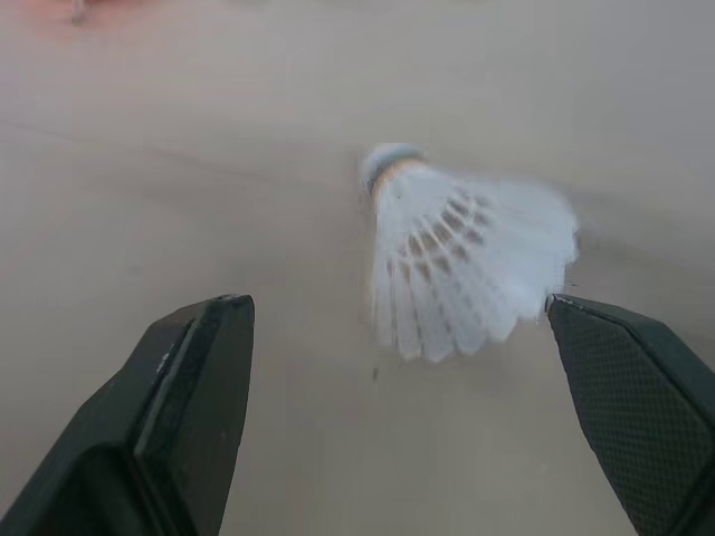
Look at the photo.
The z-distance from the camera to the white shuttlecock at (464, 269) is 13.8cm.
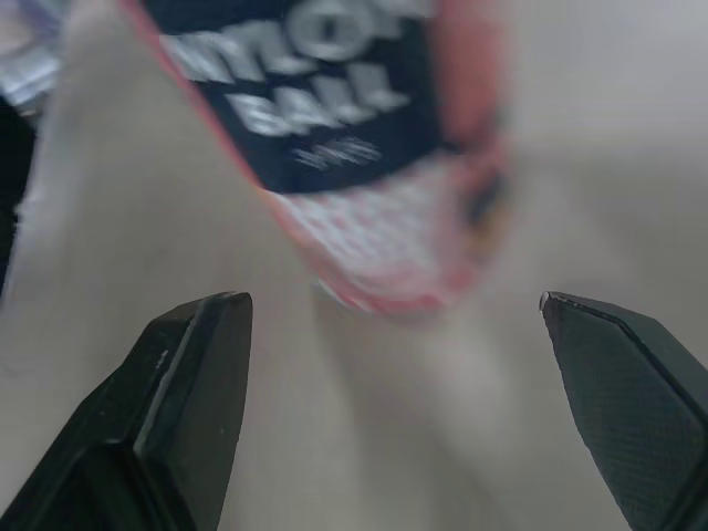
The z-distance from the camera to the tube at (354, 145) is 7.0cm.
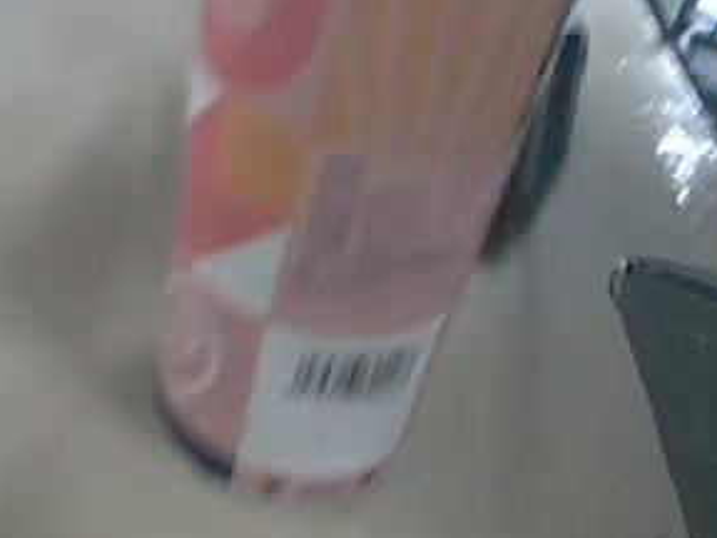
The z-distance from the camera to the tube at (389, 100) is 15.7cm.
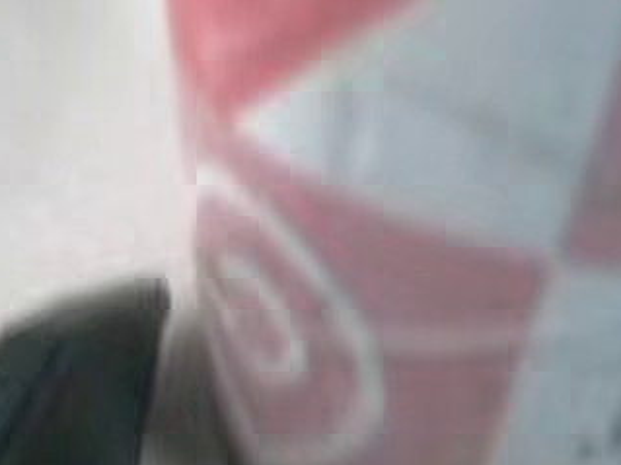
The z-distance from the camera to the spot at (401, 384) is 5.9cm.
